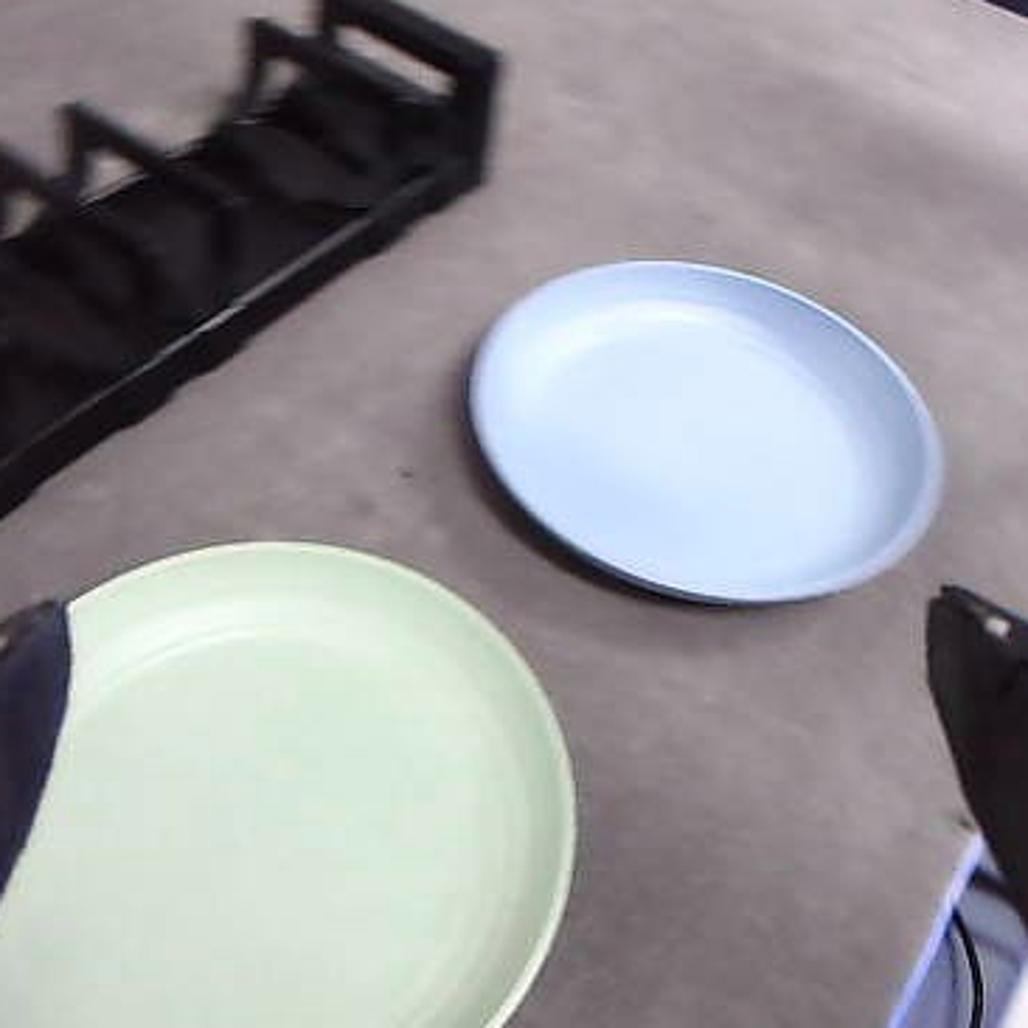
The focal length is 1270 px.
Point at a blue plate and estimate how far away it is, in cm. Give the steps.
Location: (683, 417)
Edge pixels: (479, 358), (932, 509)
Span in the image = √((932 - 479)² + (509 - 358)²) = 478 px
Real span ≈ 20.3 cm
Depth = focal length · real span / span in the image = 1270 · 20.3 / 478 = 53.9 cm
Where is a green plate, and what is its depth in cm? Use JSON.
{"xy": [301, 832], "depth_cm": 41.5}
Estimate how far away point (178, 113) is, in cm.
69.9
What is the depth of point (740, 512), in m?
0.538
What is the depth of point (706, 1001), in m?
0.395
